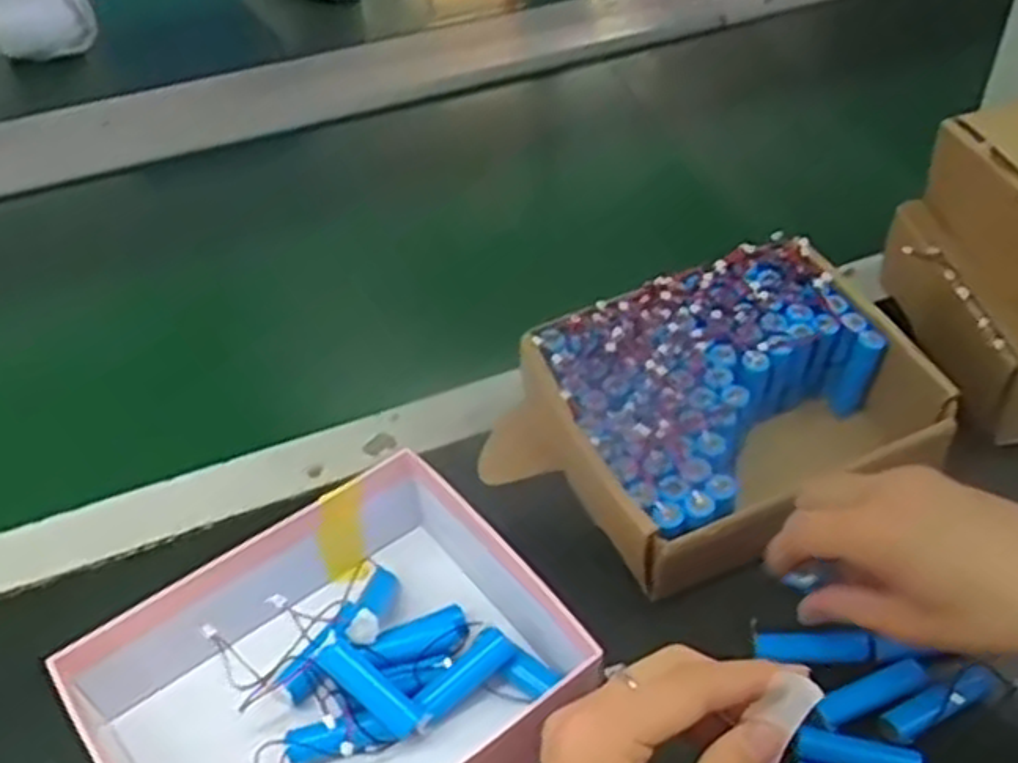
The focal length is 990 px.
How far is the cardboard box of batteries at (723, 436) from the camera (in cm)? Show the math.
Opposite edges: (491, 485), (865, 301)
Physical size ≈ 20.8 cm
Size in pixels = √((865 - 491)² + (485 - 301)²) = 417 px
Distance from the camera = focal length · physical size / size in pixels = 990 · 20.8 / 417 = 49.4 cm
